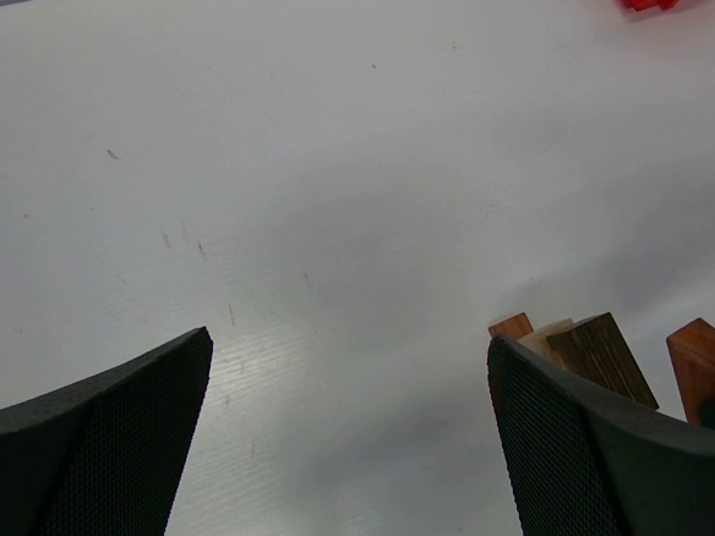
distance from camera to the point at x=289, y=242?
39.1 centimetres.
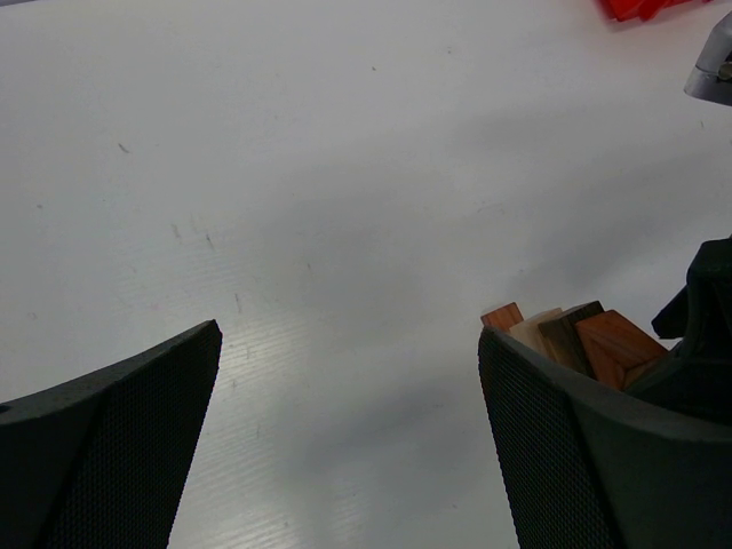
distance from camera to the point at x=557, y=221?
41.7 centimetres.
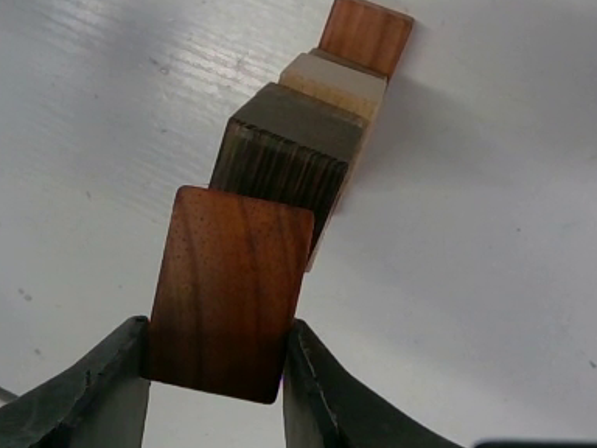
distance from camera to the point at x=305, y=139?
14.3 centimetres.
